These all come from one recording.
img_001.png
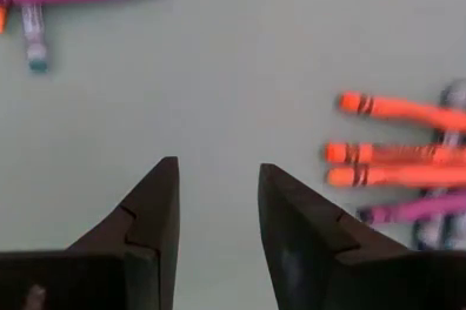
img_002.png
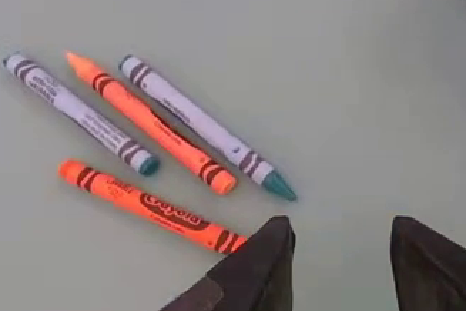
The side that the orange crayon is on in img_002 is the left.
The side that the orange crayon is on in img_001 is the right.
